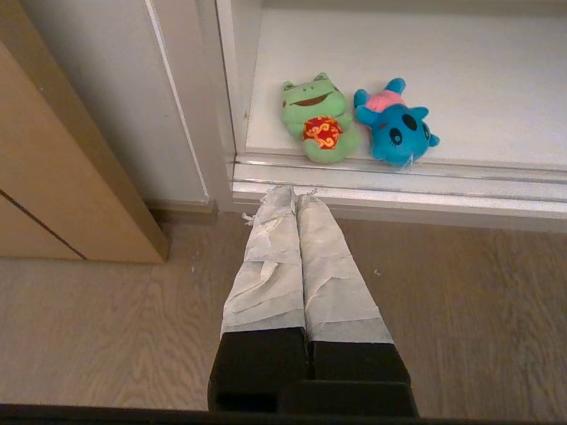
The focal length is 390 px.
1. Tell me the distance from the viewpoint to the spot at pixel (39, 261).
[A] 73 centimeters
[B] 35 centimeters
[A]
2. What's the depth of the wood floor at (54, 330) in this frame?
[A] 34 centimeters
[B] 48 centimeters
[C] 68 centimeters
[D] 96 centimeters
[C]
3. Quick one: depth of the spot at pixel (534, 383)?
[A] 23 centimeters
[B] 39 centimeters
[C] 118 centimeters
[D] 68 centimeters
[D]
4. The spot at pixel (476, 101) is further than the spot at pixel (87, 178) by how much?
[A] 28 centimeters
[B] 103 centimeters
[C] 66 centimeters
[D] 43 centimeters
[D]
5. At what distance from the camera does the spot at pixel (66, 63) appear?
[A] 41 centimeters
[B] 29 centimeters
[A]
